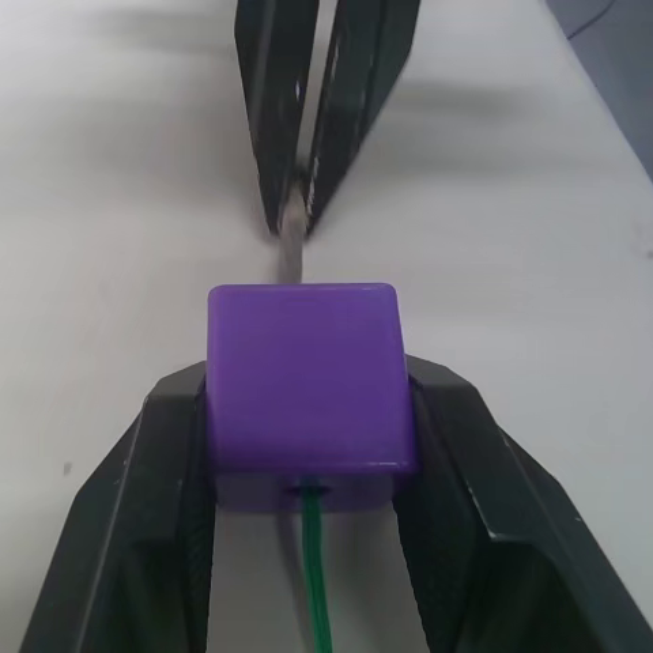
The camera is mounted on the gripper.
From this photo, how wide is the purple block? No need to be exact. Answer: The true width of the purple block is 0.03 m.
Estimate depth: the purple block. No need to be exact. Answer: The camera sees the purple block at a depth of 0.08 m.
